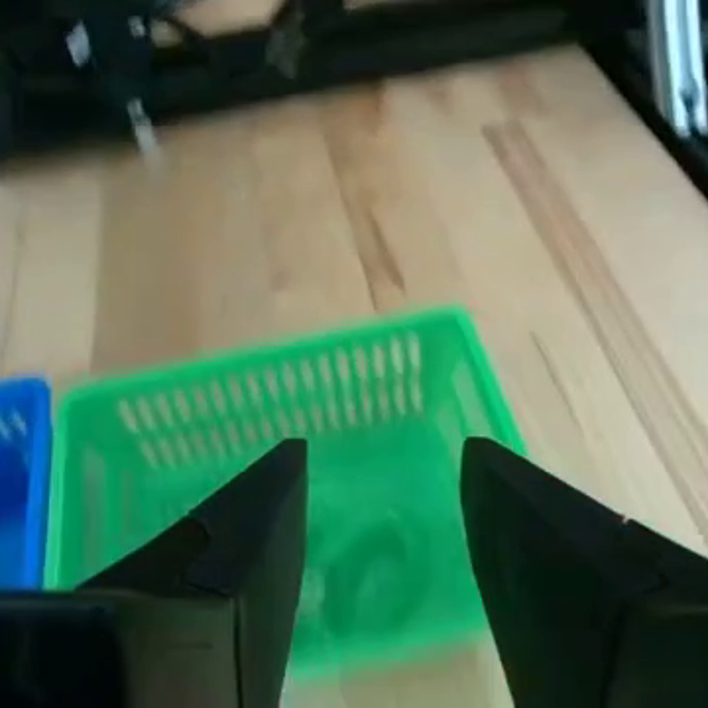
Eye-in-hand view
Q: What up/down adjustment of the end effector, in its own frame, centers it on the green coil at <372, 571>?
A: up 98 mm B: down 98 mm
A: B
Q: gripper pushed 200 mm where it points... still short of the green coil at <372, 571>?
A: No B: Yes
A: A
